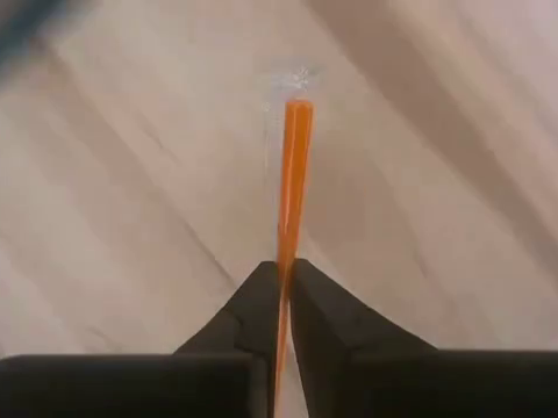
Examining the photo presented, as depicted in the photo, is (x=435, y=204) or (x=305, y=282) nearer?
(x=305, y=282)

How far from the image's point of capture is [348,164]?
18.2cm

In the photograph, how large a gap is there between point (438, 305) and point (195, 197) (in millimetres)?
131

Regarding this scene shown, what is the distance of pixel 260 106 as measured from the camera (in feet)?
0.582

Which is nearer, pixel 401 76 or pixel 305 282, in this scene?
pixel 305 282

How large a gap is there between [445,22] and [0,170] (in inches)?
8.82

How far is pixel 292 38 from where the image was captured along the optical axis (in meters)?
0.173

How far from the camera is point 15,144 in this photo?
0.587 ft

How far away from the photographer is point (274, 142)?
180 millimetres

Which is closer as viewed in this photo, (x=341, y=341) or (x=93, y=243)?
(x=341, y=341)

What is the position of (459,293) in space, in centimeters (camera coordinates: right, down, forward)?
(8.8, 4.1, 19.1)

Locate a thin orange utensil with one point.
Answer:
[290, 185]

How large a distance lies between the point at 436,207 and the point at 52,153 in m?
0.189

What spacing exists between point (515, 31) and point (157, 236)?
0.189 m

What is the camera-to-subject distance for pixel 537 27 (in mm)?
174

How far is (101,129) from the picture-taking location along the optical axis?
7.01 inches

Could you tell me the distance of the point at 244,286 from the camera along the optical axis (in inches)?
3.42

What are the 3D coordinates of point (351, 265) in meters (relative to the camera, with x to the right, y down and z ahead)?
(0.035, 0.028, 0.189)
